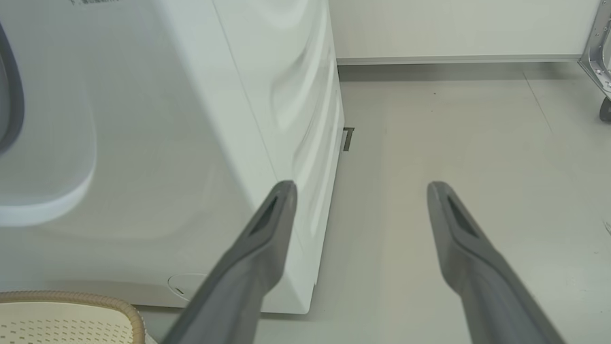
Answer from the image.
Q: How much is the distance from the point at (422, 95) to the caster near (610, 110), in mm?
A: 406 millimeters
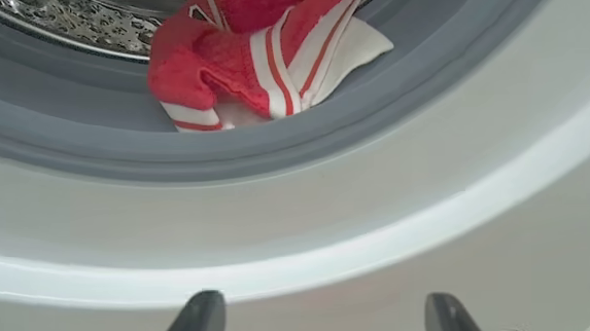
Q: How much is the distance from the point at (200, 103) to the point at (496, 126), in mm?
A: 142 millimeters
